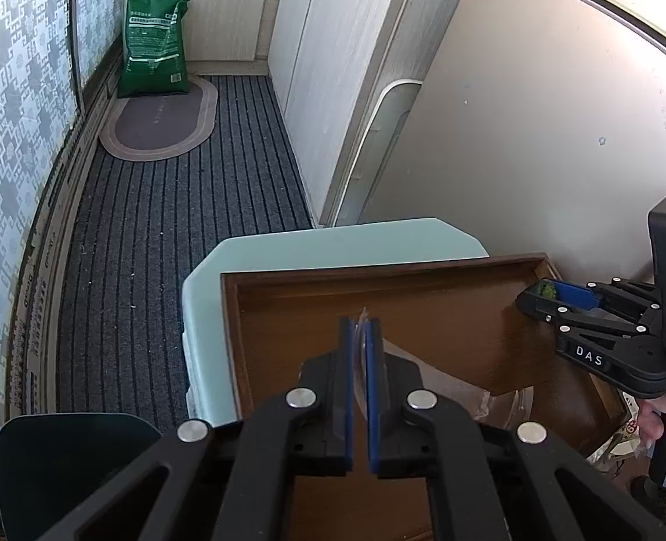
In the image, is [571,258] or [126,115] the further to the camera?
[126,115]

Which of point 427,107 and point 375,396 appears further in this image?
point 427,107

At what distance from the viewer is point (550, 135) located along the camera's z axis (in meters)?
0.281

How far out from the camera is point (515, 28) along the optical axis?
283mm

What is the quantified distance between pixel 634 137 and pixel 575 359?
0.622 feet

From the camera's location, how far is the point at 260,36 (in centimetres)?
111.5

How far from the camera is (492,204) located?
0.378 meters

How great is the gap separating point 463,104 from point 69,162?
2.819 ft

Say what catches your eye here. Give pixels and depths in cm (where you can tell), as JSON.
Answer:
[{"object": "clear plastic wrapper", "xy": [455, 392]}, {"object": "fridge", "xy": [595, 115], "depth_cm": 22.7}, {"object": "oval mat", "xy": [160, 126], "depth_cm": 95.1}, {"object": "green bag", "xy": [157, 39], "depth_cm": 90.3}, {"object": "brown wooden tray", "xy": [305, 318], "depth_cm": 21.4}, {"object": "striped floor runner", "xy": [177, 213], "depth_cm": 78.4}]

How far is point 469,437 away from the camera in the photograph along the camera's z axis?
6.5cm

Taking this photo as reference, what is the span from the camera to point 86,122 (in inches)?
29.58

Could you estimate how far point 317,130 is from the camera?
2.364ft

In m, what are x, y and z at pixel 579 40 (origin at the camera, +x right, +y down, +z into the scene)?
(0.225, -0.206, 0.216)

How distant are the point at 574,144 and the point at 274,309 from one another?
11.52 inches

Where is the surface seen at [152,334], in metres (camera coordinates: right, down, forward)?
(-0.342, 0.127, 0.608)

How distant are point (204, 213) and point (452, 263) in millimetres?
690

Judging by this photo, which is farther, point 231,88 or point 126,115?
point 231,88

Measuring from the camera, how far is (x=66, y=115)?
0.628m
